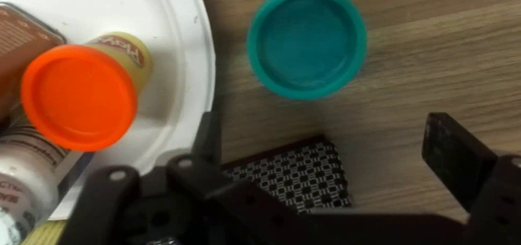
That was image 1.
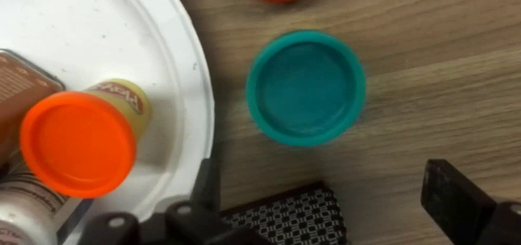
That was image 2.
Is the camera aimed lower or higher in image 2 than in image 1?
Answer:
higher
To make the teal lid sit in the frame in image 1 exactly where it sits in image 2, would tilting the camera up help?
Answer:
yes
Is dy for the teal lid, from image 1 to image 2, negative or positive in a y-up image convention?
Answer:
negative
